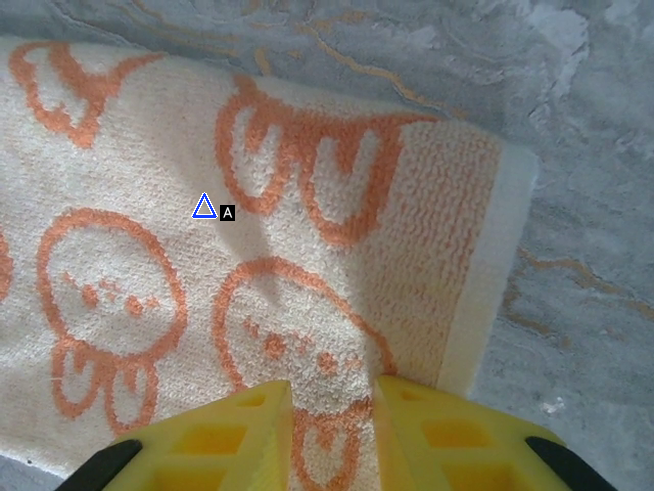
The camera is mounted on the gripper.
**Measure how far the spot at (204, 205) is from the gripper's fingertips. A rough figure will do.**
roughly 2 inches

